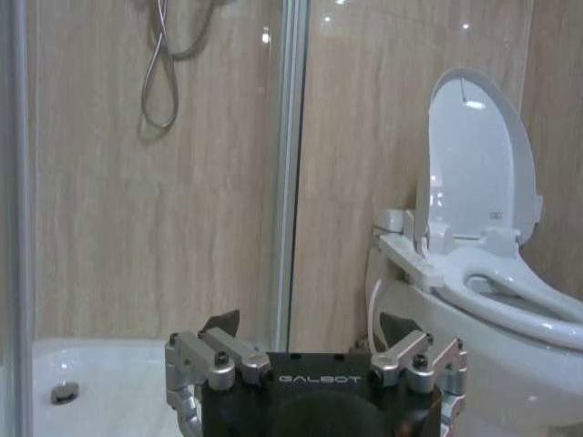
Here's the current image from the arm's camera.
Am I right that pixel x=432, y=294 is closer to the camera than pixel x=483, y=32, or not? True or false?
true
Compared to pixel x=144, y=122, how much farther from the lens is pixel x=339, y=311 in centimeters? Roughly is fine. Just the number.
17
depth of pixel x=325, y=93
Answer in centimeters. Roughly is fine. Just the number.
117
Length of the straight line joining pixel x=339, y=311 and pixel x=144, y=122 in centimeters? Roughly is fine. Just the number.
90
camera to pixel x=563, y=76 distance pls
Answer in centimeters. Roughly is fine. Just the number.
119
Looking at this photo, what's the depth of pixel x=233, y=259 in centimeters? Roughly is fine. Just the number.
112
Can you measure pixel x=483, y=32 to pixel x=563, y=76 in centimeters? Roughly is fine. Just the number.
33
